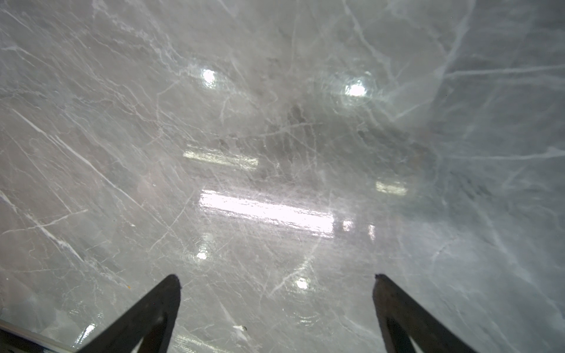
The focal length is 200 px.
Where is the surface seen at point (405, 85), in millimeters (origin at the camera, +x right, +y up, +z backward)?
(66, 42, -101)

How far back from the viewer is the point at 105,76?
0.133m

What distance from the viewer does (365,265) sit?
0.136 m

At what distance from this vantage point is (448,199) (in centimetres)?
11.3

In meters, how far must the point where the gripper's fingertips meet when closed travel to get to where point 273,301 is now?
0.082

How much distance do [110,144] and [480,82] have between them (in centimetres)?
23.1

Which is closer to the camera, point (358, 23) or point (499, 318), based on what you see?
point (358, 23)

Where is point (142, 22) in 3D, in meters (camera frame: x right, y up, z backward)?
(-0.080, 0.084, -0.118)

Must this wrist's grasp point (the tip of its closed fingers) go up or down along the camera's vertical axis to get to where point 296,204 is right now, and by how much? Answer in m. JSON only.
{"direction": "up", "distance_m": 0.031}

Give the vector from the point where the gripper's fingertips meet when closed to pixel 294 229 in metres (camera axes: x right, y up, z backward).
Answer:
(0.011, 0.014, -0.044)

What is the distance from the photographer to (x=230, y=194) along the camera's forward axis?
0.141 m

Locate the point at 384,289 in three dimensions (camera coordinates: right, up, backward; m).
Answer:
(0.047, -0.048, -0.087)

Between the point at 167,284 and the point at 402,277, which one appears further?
the point at 402,277

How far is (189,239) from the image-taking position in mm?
161

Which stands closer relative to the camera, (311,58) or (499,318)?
(311,58)

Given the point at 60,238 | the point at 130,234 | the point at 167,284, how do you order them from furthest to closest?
the point at 60,238 > the point at 130,234 > the point at 167,284

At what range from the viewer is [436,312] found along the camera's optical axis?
136 mm

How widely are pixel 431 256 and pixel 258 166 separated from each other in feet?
0.403

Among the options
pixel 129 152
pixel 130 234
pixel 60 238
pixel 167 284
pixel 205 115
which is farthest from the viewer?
pixel 60 238

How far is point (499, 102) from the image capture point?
96 millimetres

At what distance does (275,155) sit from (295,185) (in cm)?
2.3

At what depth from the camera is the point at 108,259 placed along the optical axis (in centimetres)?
18.9

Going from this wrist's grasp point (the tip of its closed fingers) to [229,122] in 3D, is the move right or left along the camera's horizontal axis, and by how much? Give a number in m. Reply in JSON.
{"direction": "left", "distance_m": 0.030}

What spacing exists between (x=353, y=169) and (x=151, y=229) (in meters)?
0.165

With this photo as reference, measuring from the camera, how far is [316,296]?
0.500 ft

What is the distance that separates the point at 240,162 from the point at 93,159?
123 mm

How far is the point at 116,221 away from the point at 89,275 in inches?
3.35
